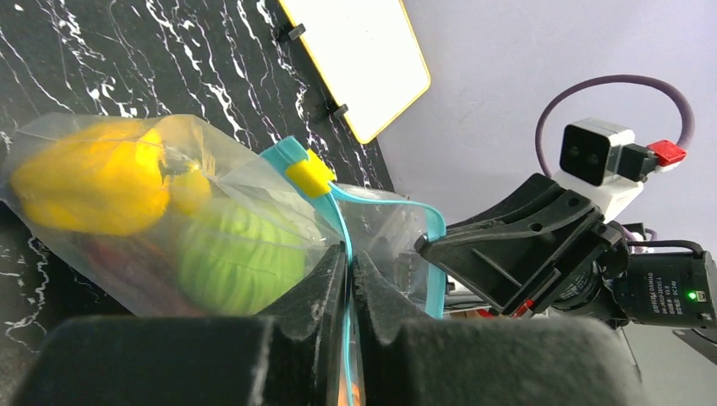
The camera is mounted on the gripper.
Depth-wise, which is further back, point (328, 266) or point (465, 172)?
point (465, 172)

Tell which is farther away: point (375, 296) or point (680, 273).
point (680, 273)

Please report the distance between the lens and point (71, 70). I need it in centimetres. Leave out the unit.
30.3

